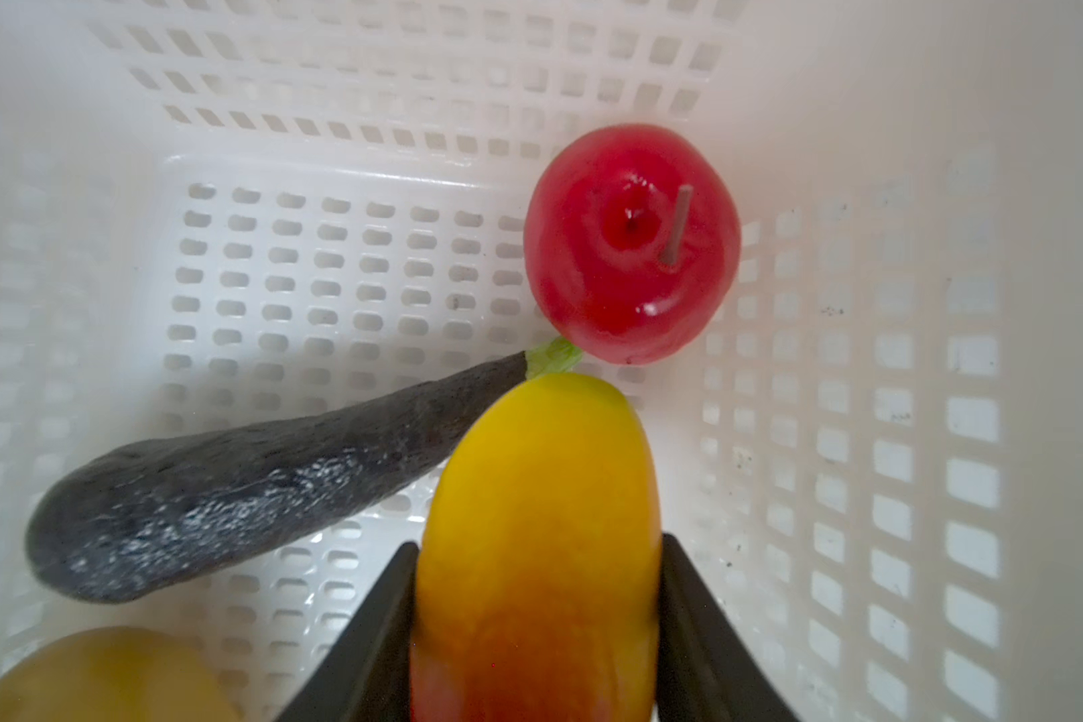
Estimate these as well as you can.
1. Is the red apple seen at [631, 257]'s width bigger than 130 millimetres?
No
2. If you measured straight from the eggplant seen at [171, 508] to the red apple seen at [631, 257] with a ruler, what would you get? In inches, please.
Around 5.2 inches
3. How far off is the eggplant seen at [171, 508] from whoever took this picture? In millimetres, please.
Around 117 millimetres
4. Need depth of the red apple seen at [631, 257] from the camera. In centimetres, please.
Around 11.3 centimetres
